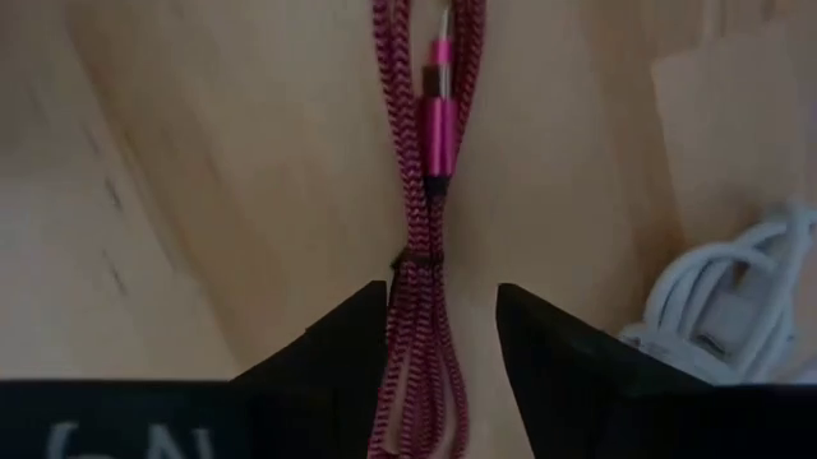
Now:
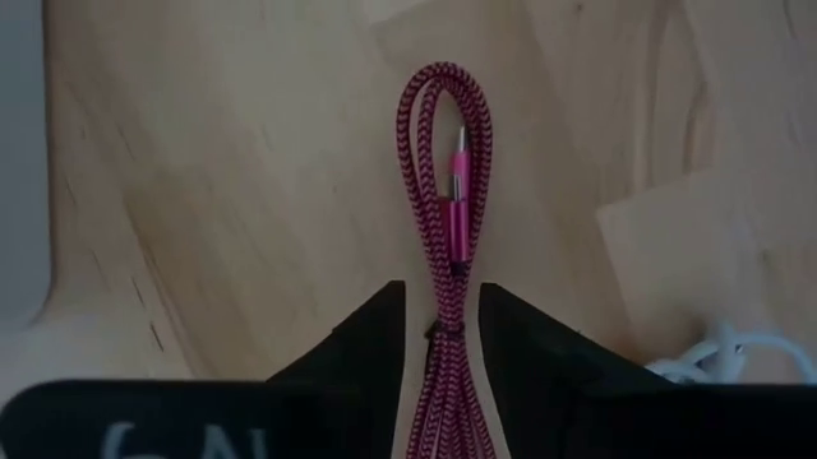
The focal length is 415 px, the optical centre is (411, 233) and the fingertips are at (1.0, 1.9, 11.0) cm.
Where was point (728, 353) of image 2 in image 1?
[797, 234]
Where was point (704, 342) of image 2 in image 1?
[764, 223]
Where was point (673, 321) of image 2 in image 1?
[728, 206]
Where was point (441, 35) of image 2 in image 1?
out of view
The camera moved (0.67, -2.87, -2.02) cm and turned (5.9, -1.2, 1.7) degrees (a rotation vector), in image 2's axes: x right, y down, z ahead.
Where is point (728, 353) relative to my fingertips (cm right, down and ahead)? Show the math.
Same point in image 1: (797, 234)
Lens distortion: small
Corrected for the turn = (797, 234) rotated by (-5.9, 1.2, -1.7) degrees = (816, 265)
Shift in x = 816 − 728 = 88 px
Pixels from centre = 816 − 411 = 405 px
Depth = (focal length × move right − pixels from centre × move ahead) ÷ shift = (415 × 0.67 − 405 × (-2.02)) ÷ 88 = (278.05 − (-818.1)) ÷ 88 = 1096.15 ÷ 88 = 12.5 cm
Right of the camera ≈ 9.7 cm
Down from the camera ≈ 3.7 cm
From the fingertips = (right, down, depth) − fingertips = (9.7, 3.7, 12.5) − (1.0, 1.9, 11.0) = (8.7, 1.8, 1.5) cm
Would the fingertips close on that exact spot? no
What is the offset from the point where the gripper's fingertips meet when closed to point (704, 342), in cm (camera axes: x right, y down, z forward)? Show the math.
Same point in image 1: (764, 223)
Lens distortion: small
Corrected for the turn = (764, 223) rotated by (-5.9, 1.2, -1.7) degrees = (780, 255)
Shift in y = 255 − 342 = -87 px
Pixels from centre = 255 − 233 = 22 px
Depth = (focal length × move down − pixels from centre × move ahead) ÷ shift = (415 × (-2.87) − 22 × (-2.02)) ÷ (-87) = (-1191.05 − (-44.44)) ÷ (-87) = -1146.61 ÷ (-87) = 13.2 cm
Right of the camera = (x − centre x) × depth ÷ focal length = (704 − 411) × 13.2 ÷ 415 = 9.3 cm
Down from the camera = (y − centre y) × depth ÷ focal length = (342 − 233) × 13.2 ÷ 415 = 3.5 cm
From the fingertips = (right, down, depth) − fingertips = (9.3, 3.5, 13.2) − (1.0, 1.9, 11.0) = (8.3, 1.6, 2.2) cm
Would the fingertips close on that exact spot? no
